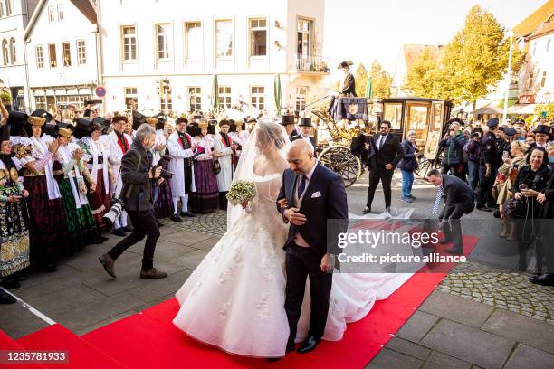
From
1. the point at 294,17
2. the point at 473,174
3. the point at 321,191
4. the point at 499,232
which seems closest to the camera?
the point at 321,191

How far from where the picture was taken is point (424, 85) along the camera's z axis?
34.2 metres

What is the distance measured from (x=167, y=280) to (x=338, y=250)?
2.75 meters

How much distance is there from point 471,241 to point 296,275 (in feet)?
15.5

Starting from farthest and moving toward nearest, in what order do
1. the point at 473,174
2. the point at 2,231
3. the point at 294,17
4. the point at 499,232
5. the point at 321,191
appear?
1. the point at 294,17
2. the point at 473,174
3. the point at 499,232
4. the point at 2,231
5. the point at 321,191

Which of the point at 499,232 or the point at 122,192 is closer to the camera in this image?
the point at 122,192

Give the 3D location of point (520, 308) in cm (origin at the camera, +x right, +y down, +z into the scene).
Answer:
(270, 138, 443)

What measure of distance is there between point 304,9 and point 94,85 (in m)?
15.8

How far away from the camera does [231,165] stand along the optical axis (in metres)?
9.16

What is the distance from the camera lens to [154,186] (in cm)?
761

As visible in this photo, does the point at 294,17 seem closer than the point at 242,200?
No

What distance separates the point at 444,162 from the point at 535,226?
459cm

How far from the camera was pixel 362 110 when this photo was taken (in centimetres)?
1111

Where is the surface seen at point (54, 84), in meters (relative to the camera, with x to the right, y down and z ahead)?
(-17.22, -7.75, 30.86)

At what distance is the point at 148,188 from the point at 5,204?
162 cm

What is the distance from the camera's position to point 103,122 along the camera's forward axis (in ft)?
23.5

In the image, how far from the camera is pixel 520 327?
4.02 metres

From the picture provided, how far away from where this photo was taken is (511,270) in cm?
554

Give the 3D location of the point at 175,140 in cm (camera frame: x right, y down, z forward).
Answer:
(-204, -88, 797)

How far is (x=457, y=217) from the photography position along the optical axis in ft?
19.2

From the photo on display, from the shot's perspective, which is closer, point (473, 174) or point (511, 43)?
point (473, 174)

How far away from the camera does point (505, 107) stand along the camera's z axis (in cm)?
2755

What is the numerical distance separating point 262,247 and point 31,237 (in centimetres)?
352
